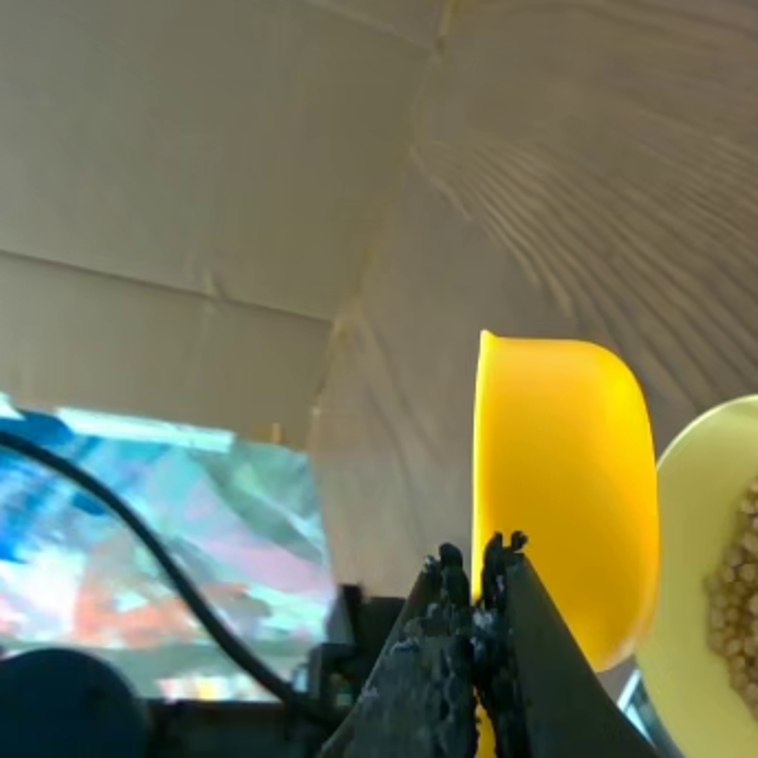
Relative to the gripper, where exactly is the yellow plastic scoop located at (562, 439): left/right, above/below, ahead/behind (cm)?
1.7 centimetres to the right; 1.1 centimetres up; 2.7 centimetres forward.
